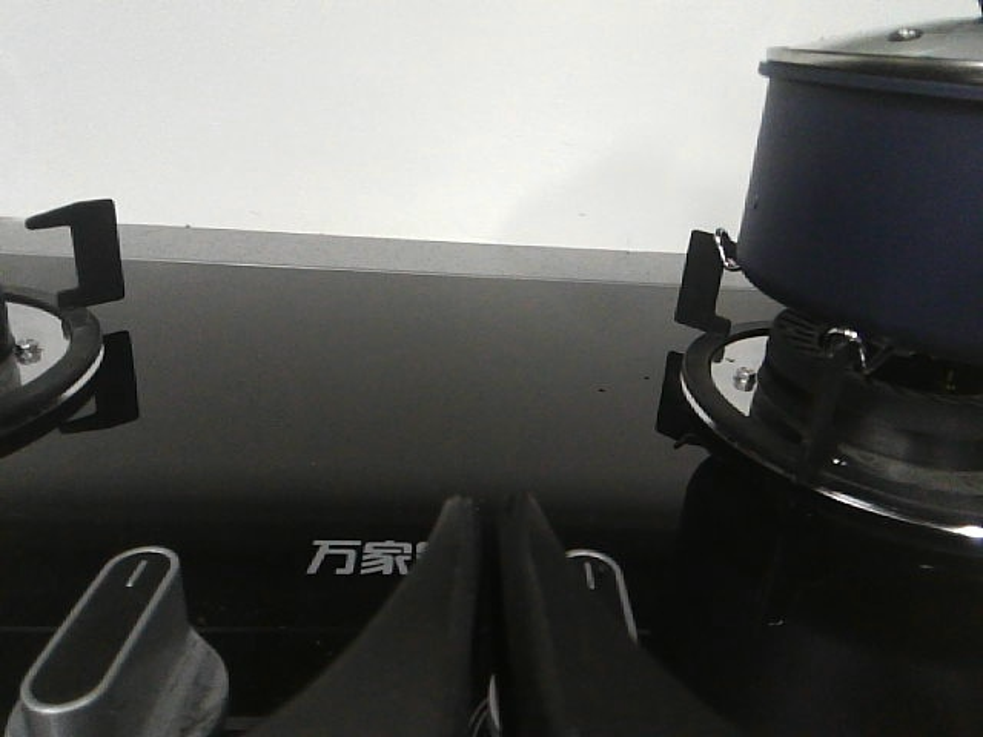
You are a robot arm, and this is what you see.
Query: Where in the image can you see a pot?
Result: (868, 208)
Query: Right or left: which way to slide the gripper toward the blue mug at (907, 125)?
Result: I don't see the blue mug anywhere in the frame.
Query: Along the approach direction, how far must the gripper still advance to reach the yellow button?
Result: This photo doesn't show any yellow button.
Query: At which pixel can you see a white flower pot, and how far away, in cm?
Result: There isn't a white flower pot in this view.
